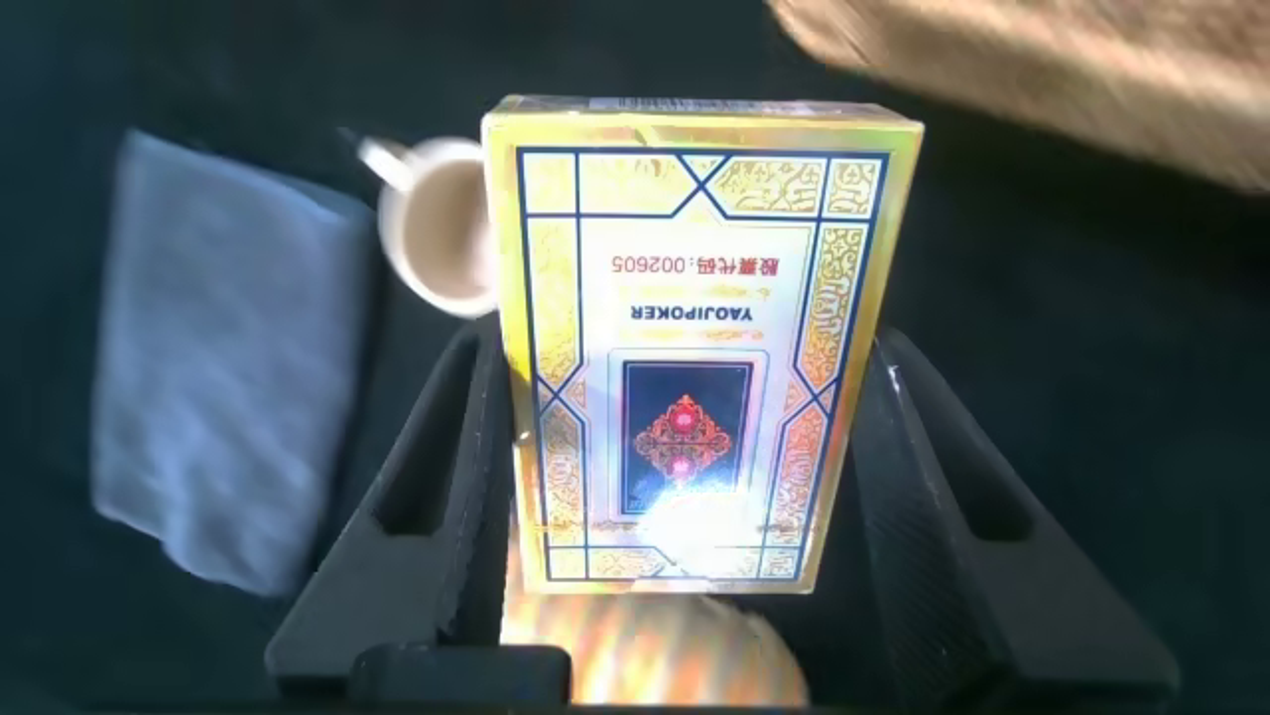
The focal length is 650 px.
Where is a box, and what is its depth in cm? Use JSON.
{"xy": [695, 215], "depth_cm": 10.3}
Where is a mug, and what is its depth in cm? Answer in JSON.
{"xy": [433, 215], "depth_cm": 21.9}
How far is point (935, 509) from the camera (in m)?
0.091
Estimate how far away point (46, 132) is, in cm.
28.5
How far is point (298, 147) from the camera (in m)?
0.255
